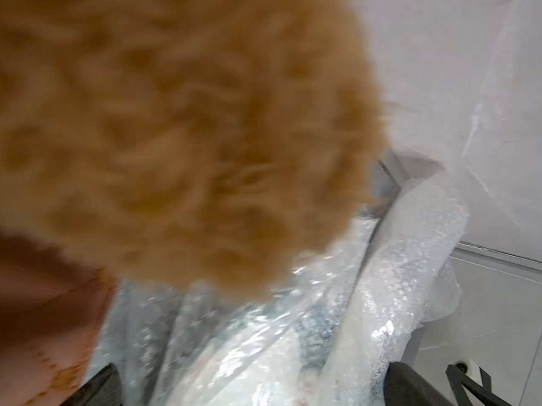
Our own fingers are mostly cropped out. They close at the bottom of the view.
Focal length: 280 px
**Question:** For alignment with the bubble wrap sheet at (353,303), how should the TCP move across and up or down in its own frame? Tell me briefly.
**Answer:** The gripper should go 9.6 cm right and 9.7 cm down.

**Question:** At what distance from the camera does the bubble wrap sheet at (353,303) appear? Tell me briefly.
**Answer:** Somewhere near 27.4 cm.

